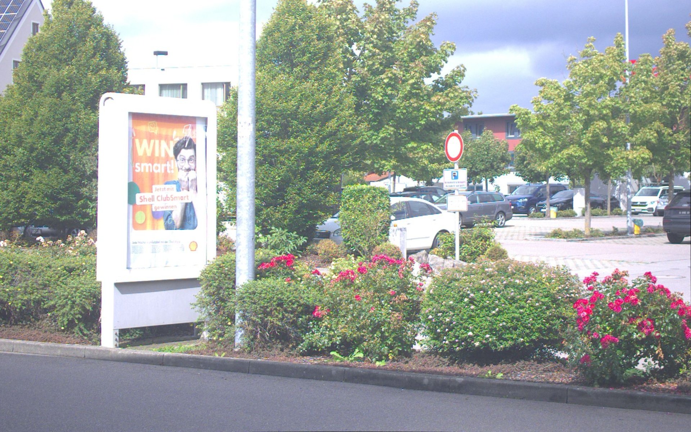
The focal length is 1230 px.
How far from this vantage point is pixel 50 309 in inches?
543

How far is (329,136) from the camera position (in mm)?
26577

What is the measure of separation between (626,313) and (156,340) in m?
6.60

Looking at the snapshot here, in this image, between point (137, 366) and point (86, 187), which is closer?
point (137, 366)

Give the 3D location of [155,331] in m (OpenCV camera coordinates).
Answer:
(-2.20, 1.39, 14.45)

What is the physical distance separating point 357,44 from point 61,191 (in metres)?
8.55

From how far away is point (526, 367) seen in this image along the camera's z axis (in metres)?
10.3

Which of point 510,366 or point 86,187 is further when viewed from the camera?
point 86,187

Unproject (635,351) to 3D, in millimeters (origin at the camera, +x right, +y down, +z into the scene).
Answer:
(2209, 1049, 9325)

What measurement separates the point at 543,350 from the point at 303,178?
16316mm

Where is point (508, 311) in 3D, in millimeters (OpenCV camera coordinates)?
(1359, 815, 10157)

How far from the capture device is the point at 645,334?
9.22 meters

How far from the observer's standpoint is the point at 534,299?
10.2 meters

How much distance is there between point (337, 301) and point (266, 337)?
30.1 inches

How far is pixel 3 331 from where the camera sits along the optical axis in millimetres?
13527

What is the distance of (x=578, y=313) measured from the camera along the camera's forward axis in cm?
1039

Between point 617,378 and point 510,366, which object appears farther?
point 510,366

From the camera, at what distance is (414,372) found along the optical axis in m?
10.4

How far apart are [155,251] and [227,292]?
1.12 m

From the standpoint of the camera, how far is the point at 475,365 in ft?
34.3

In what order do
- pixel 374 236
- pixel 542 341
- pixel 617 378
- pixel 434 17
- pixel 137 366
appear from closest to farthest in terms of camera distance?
pixel 617 378 → pixel 542 341 → pixel 137 366 → pixel 374 236 → pixel 434 17

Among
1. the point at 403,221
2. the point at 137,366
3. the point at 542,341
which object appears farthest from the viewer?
the point at 403,221

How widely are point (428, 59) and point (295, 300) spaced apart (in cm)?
2070
